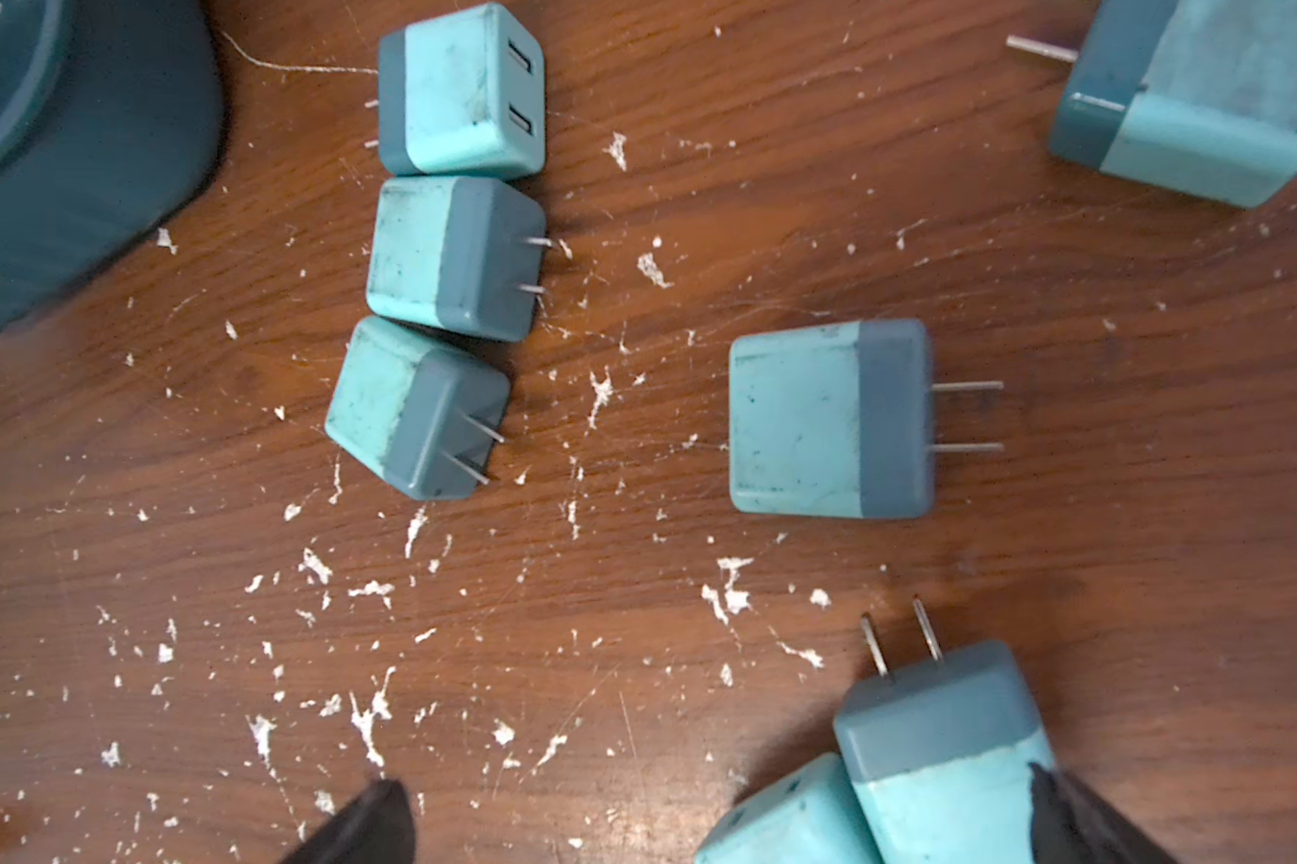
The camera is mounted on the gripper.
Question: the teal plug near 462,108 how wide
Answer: about 5.1 cm

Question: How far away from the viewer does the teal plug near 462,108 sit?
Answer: about 19.0 cm

